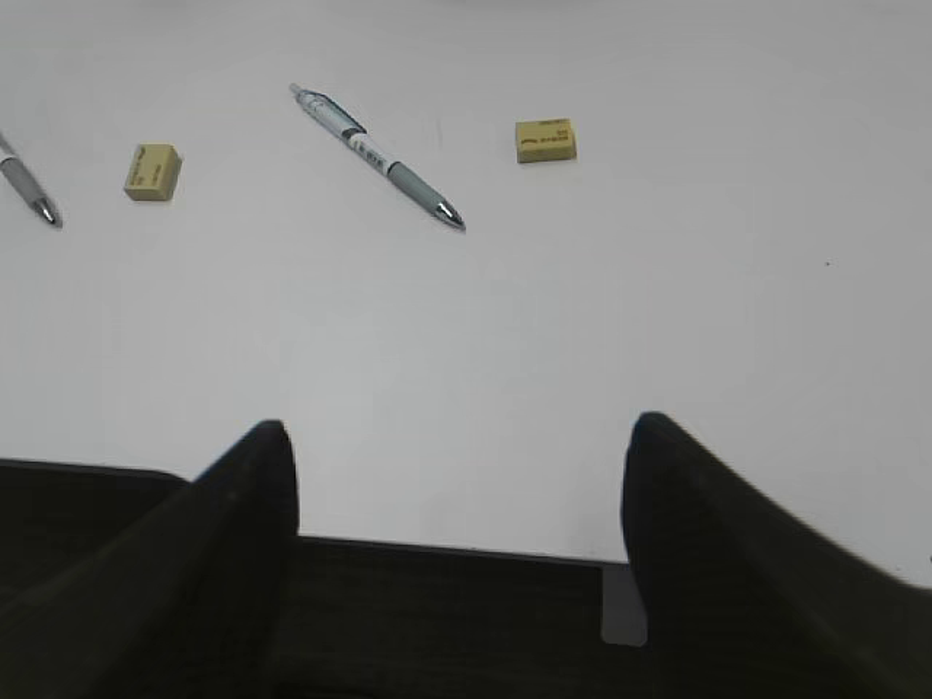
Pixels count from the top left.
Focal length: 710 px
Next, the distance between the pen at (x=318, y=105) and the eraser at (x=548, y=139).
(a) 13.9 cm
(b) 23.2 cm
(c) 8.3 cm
(a) 13.9 cm

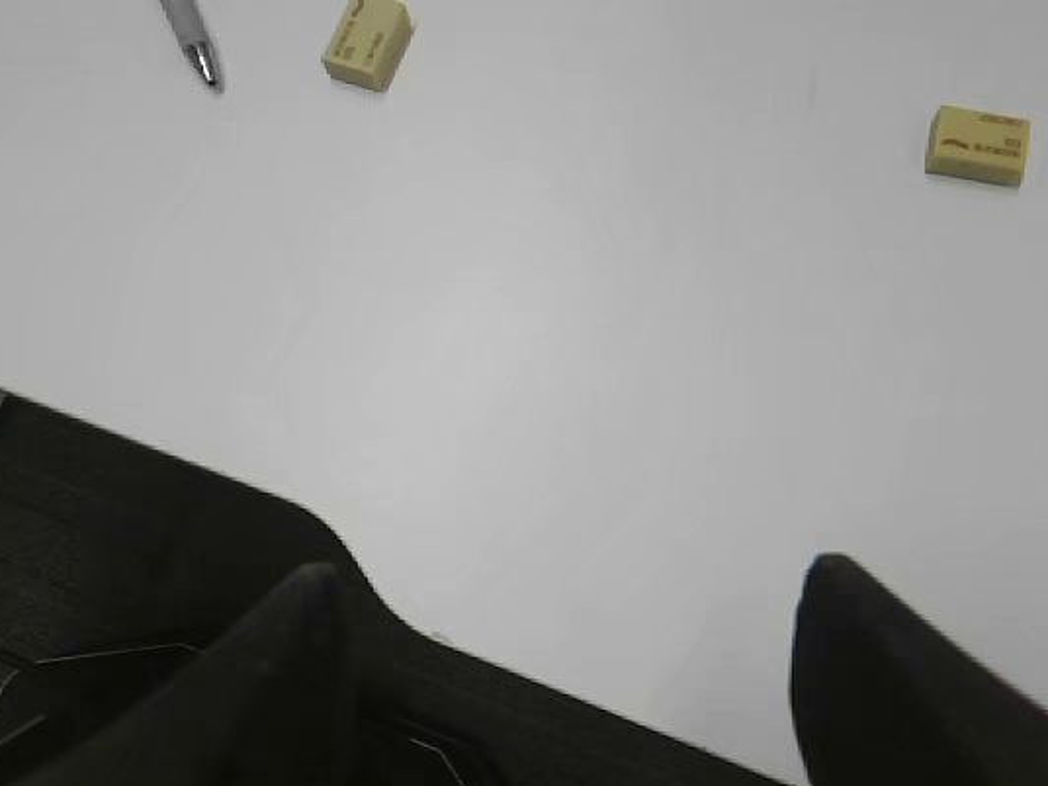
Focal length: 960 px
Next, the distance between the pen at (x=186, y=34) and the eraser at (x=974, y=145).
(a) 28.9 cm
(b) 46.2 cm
(a) 28.9 cm

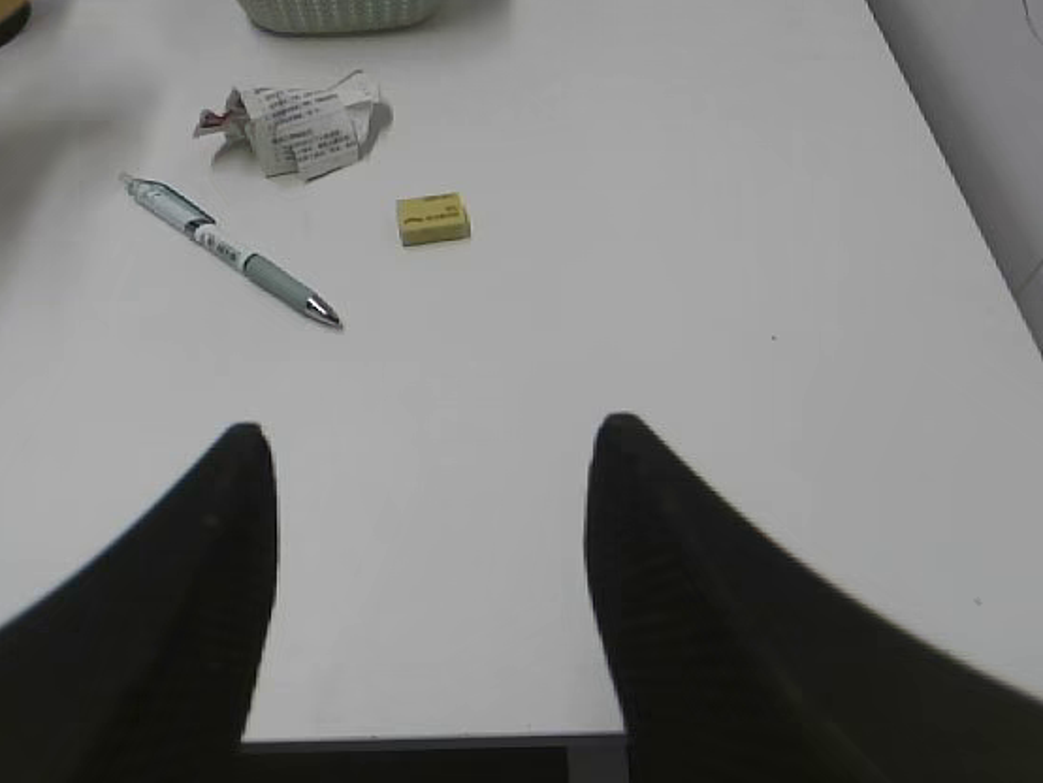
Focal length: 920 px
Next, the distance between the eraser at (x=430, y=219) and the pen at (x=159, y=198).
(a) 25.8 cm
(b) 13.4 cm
(b) 13.4 cm

